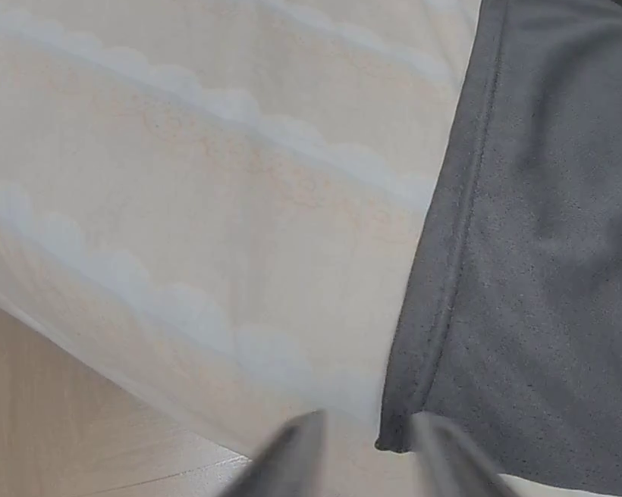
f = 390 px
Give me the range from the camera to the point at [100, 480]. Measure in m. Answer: Estimated at 0.444 metres.
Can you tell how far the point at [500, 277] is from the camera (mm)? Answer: That's 127 millimetres.
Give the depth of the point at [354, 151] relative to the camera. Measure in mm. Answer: The camera is 150 millimetres from the point at [354, 151].
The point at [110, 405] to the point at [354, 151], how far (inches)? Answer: Roughly 20.0 inches in a straight line.
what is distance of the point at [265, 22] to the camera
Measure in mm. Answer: Around 179 millimetres.
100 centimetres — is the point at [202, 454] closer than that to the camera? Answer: Yes
